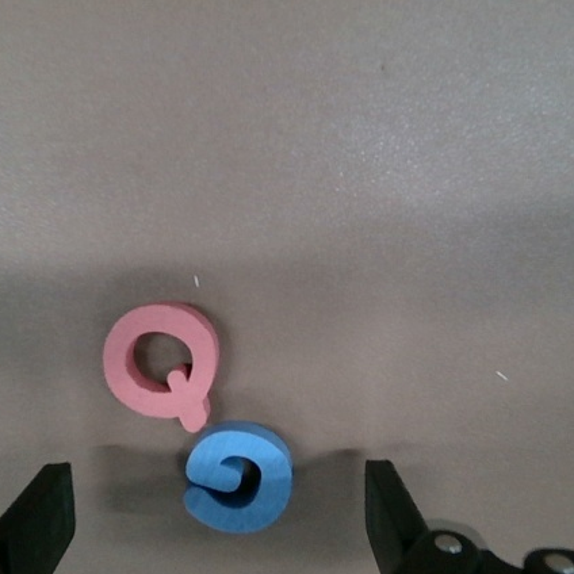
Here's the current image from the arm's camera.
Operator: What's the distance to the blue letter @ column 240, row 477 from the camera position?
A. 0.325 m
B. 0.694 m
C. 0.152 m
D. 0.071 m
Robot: C. 0.152 m
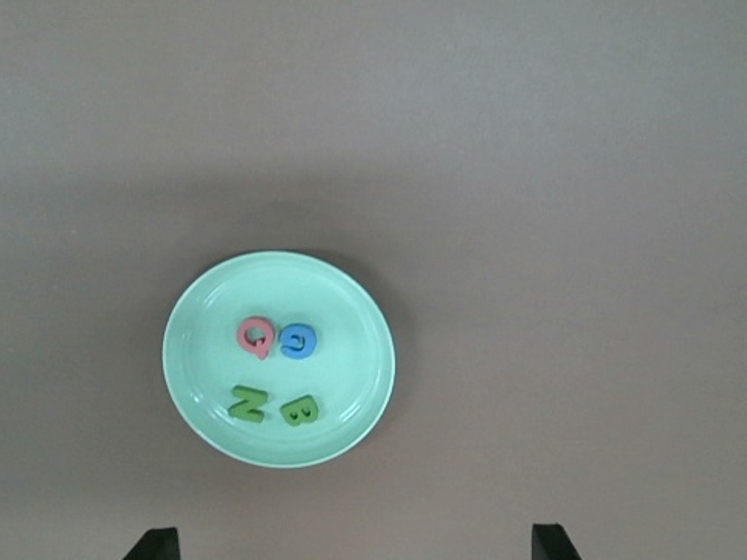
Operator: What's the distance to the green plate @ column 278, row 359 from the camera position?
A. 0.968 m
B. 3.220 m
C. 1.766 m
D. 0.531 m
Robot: D. 0.531 m
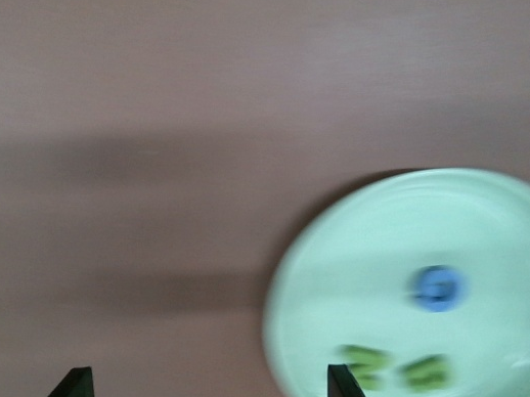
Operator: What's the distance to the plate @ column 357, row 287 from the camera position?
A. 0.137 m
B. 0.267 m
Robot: B. 0.267 m
